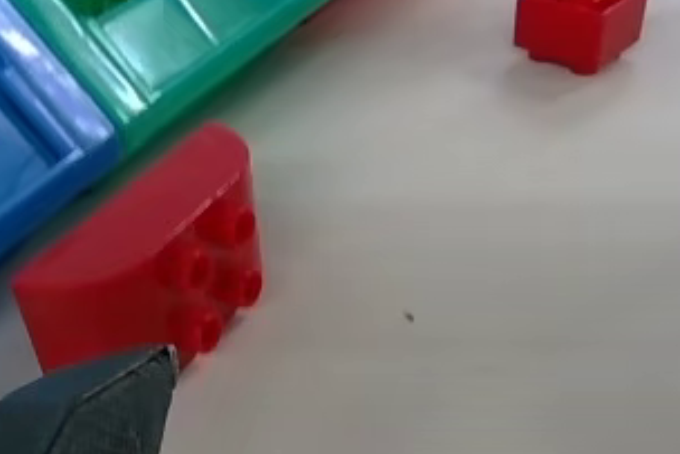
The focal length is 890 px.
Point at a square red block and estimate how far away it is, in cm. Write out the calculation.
Position in the image: (580, 16)
Opposite edges: (518, 5), (637, 36)
Span in pixels = sqrt((637 - 518)^2 + (36 - 5)^2) = 123 px
Real span ≈ 4.0 cm
Distance from the camera = focal length * real span / span in pixels = 890 * 4.0 / 123 = 28.9 cm
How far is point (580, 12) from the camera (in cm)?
27.1
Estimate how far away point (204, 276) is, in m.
0.18
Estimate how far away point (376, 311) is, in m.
0.20
